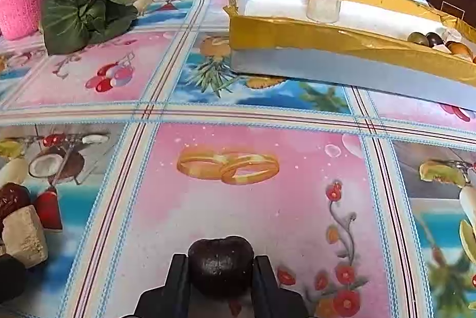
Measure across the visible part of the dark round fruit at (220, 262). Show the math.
Physical size: about 2.3 cm
Endpoints: (220, 239), (222, 298)
Apparent size = sqrt((222 - 220)^2 + (298 - 239)^2) = 59 px
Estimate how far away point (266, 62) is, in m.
0.215
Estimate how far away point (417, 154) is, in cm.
17.2
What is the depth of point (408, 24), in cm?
29.8
